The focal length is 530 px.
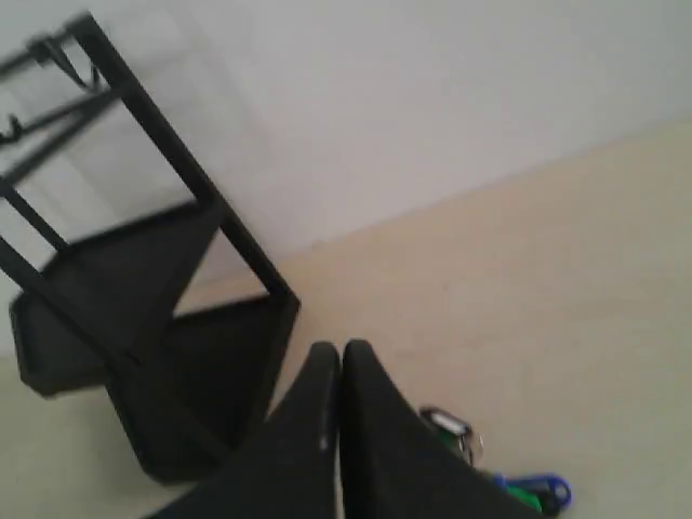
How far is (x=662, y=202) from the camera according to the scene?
519 mm

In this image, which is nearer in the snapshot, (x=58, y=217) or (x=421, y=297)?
(x=421, y=297)

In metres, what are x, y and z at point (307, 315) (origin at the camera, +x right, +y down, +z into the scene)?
(-0.044, 0.092, 0.628)

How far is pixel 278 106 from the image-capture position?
2.001 feet

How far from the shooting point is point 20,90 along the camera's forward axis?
610 millimetres

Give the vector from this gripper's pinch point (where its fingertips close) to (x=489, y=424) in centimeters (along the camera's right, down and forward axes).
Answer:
(11.3, 11.3, 29.6)

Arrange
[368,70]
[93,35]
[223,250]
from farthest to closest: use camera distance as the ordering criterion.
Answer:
[223,250] → [368,70] → [93,35]

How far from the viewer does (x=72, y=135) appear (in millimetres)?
401

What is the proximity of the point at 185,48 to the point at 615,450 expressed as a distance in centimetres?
53.9

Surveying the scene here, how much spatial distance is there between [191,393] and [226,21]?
399mm

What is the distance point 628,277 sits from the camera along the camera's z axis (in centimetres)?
46.6

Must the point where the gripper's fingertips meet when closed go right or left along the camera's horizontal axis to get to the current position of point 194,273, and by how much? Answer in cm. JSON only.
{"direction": "left", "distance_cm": 13.4}

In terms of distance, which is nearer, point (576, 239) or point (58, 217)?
point (576, 239)

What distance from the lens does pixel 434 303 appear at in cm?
54.8

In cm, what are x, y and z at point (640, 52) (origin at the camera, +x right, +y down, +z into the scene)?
(30.9, -19.3, 56.1)

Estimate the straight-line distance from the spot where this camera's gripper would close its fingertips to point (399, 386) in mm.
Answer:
382

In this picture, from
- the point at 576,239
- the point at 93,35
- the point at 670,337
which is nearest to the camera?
the point at 670,337

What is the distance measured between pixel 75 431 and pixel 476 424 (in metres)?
0.497

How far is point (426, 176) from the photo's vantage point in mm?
662

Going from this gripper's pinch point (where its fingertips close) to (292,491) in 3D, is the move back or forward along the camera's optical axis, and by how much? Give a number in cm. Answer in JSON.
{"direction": "back", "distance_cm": 5.7}

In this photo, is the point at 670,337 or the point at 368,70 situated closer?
the point at 670,337

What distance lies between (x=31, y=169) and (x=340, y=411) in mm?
348

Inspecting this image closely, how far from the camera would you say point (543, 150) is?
0.635 meters

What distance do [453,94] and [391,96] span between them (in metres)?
0.068

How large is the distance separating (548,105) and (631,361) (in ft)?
1.019

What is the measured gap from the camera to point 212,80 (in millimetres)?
595

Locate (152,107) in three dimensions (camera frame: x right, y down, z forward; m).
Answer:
(-0.174, -0.118, 0.487)
